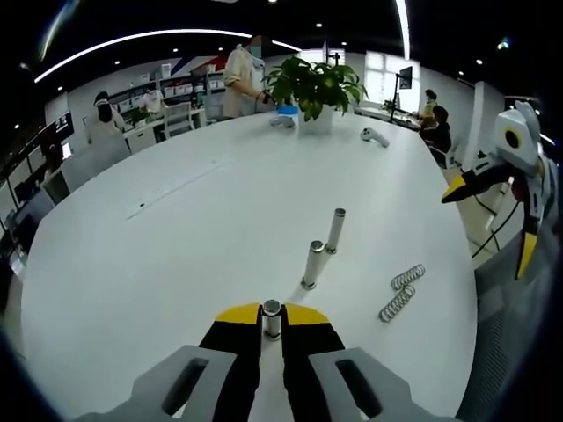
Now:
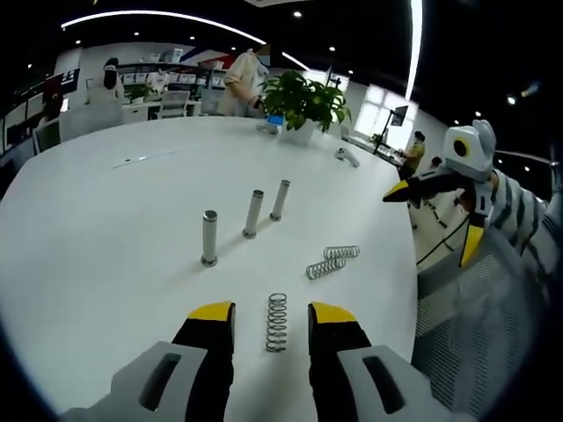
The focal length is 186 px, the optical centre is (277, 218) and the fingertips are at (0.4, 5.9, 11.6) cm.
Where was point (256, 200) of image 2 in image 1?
[315, 255]
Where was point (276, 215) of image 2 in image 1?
[332, 247]
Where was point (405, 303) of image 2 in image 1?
[466, 317]
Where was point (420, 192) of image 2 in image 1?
[475, 186]
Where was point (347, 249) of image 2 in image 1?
[413, 271]
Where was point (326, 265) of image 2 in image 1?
[398, 299]
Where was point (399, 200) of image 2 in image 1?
[457, 200]
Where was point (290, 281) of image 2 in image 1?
[362, 327]
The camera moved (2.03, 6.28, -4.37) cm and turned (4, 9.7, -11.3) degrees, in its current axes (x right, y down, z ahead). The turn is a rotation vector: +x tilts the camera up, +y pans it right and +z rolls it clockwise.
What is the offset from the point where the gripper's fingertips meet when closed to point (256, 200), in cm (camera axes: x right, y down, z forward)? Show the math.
Match in image 1: (315, 255)
Lens distortion: small
With the camera's turn undone = (315, 255) rotated by (-4, -9.7, 11.3) degrees = (274, 272)
Shift in y = 272 - 200 = 72 px
Pixels from centre = 272 - 218 = 54 px
Depth = (focal length * move down - pixels from centre * move ahead) / shift = (186 * 6.28 - 54 * (-4.37)) / 72 = (1168.08 - (-235.98)) / 72 = 1404.06 / 72 = 19.5 cm
Right of the camera = (x - centre x) * depth / focal length = (256 - 277) * 19.5 / 186 = -2.2 cm
Down from the camera = (y - centre y) * depth / focal length = (200 - 218) * 19.5 / 186 = -1.9 cm
From the fingertips = (right, down, depth) - fingertips = (-2.2, -1.9, 19.5) - (0.4, 5.9, 11.6) = (-2.6, -7.8, 7.9) cm
Would the fingertips close on that exact spot? no
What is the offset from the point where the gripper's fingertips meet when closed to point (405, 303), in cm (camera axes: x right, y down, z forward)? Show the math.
Match in image 1: (466, 317)
Lens distortion: too large to triangulate
Estimated depth ~ 18.3 cm
Right of the camera ~ 17.0 cm
Down from the camera ~ 11.3 cm
From the fingertips = (right, down, depth) - fingertips = (17.0, 11.3, 18.3) - (0.4, 5.9, 11.6) = (16.6, 5.4, 6.7) cm
Would the fingertips close on that exact spot? no
